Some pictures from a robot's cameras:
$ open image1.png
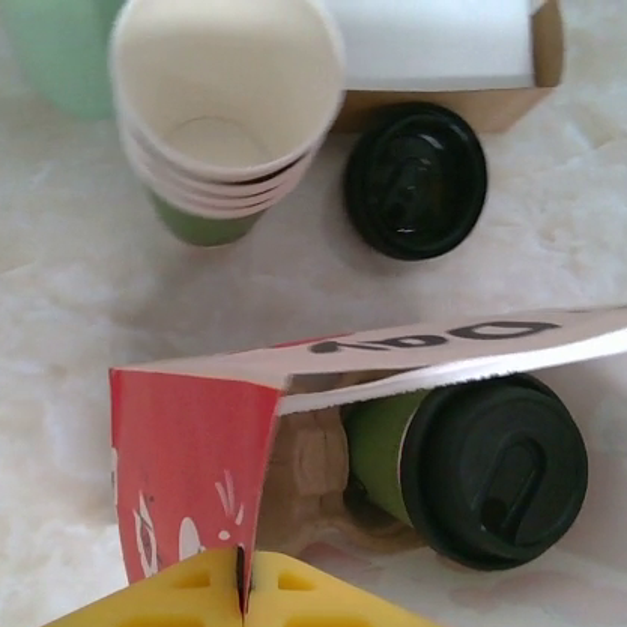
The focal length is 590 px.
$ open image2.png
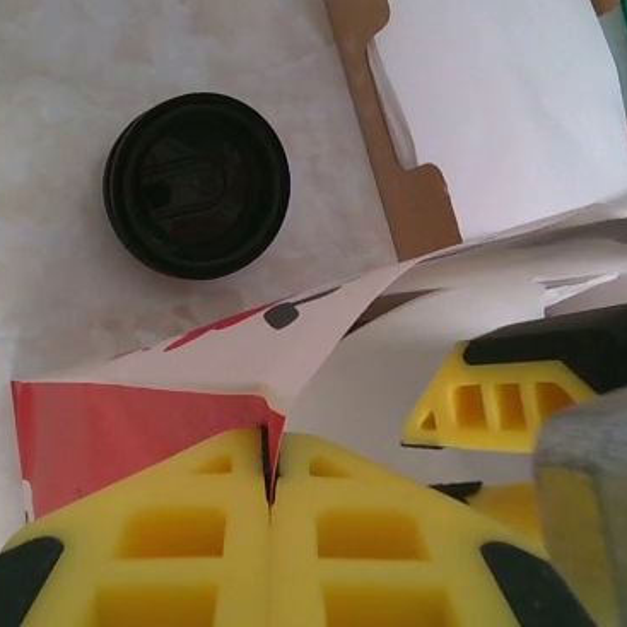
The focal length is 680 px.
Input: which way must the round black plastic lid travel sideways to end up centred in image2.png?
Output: Right
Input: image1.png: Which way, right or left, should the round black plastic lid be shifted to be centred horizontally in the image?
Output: Left
